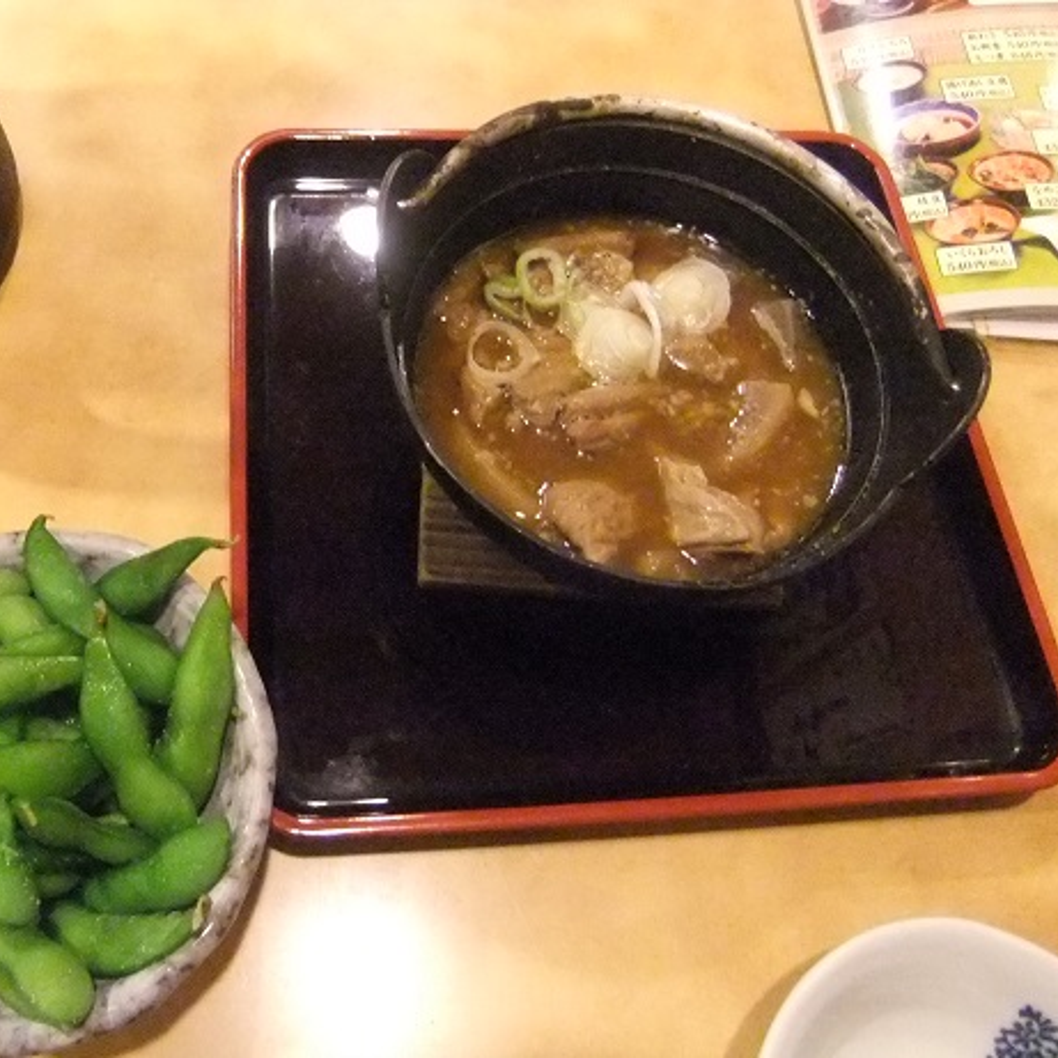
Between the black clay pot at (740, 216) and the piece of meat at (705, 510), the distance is 4in.
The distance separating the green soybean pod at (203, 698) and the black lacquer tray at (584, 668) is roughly 5in.
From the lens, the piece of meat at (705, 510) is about 20in away.
